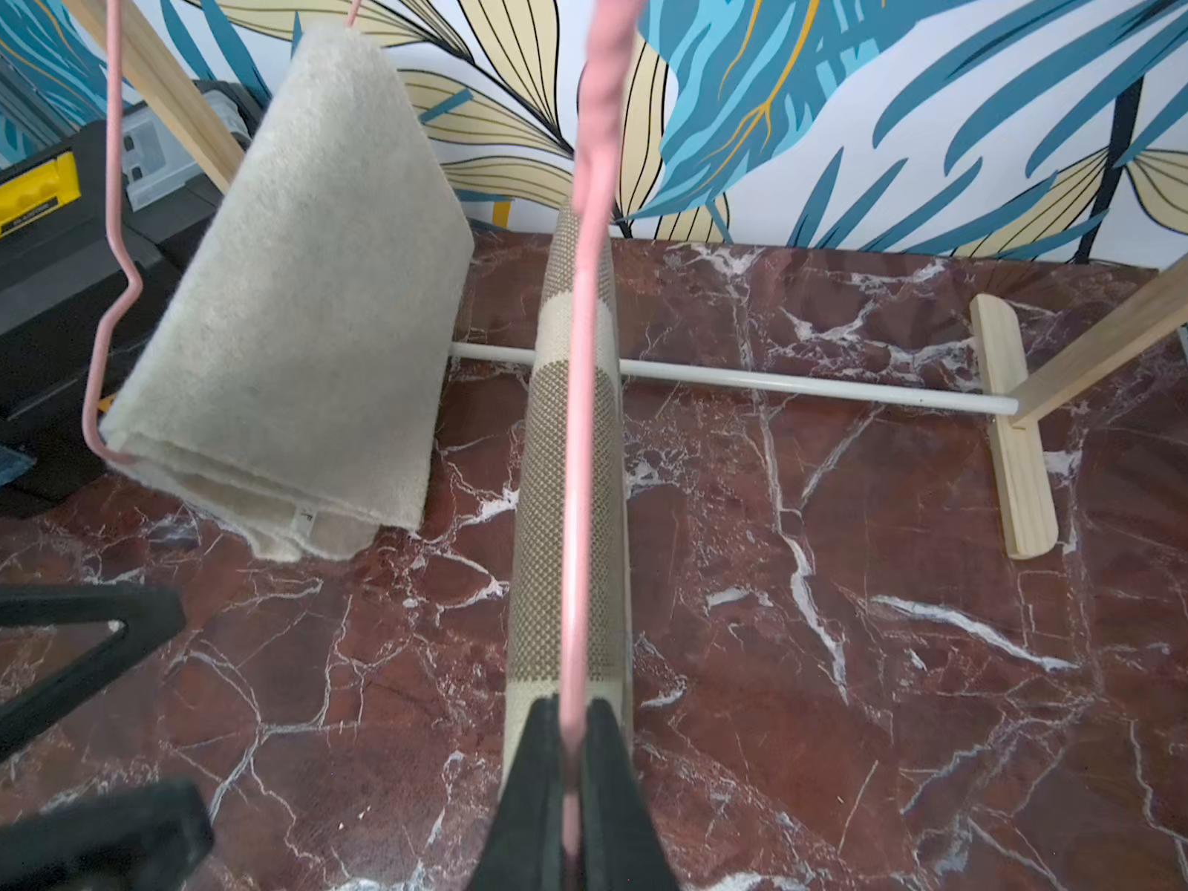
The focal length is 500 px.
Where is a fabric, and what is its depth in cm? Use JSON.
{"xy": [275, 406], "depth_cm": 27.8}
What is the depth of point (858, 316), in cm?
47.9
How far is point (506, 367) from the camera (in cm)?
50.8
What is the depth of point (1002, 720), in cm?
34.1
